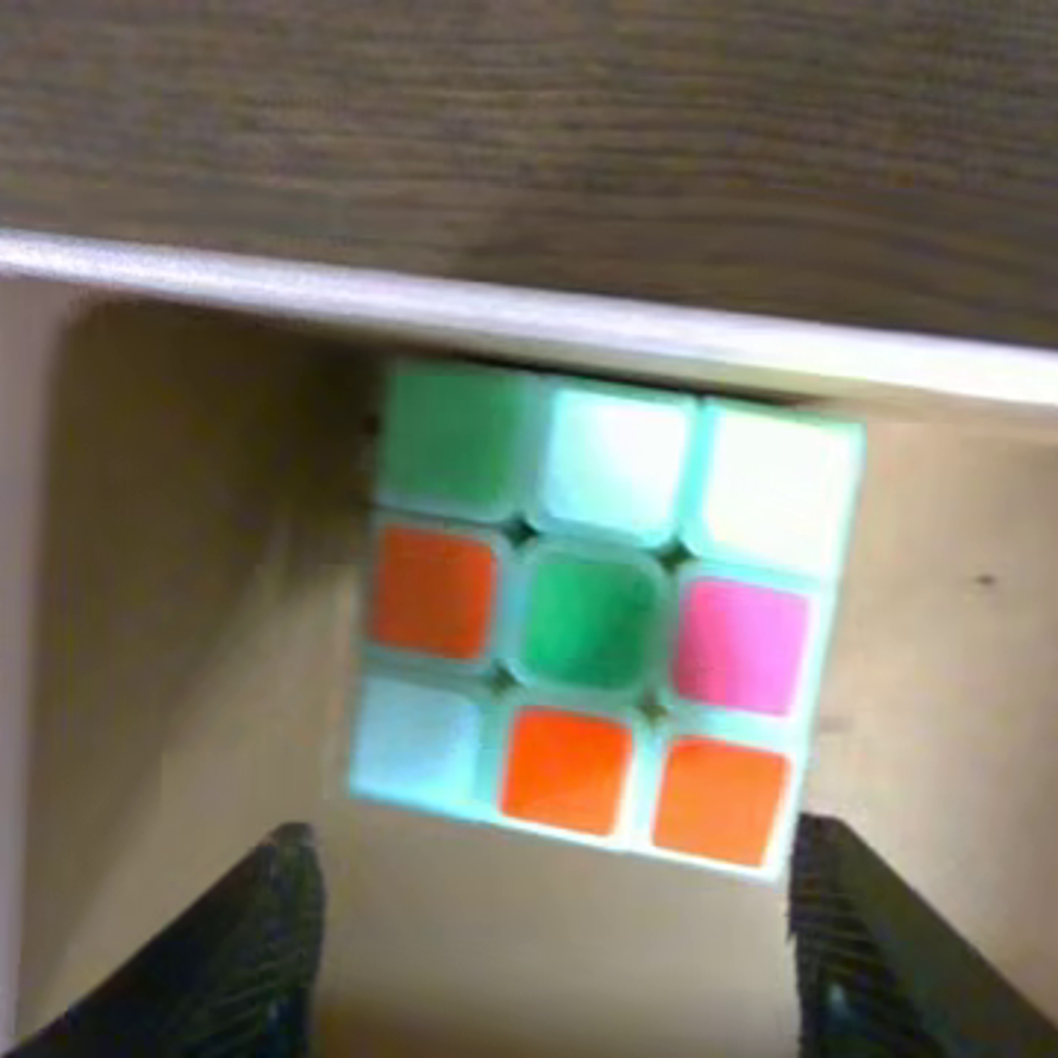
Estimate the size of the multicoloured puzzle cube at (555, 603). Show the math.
Actual size ≈ 5.6 cm
Edges: (371, 571), (825, 652)
Size in pixels = √((825 − 371)² + (652 − 571)²) = 461 px
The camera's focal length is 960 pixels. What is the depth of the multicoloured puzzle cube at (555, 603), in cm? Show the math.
Depth = focal length × actual size ÷ size in pixels = 960 × 5.6 ÷ 461 = 11.7 cm
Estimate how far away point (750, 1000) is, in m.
0.178
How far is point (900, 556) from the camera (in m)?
0.165
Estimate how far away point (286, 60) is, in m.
0.172
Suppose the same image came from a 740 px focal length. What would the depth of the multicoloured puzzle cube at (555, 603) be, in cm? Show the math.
Depth = focal length × actual size ÷ size in pixels = 740 × 5.6 ÷ 461 = 9.0 cm
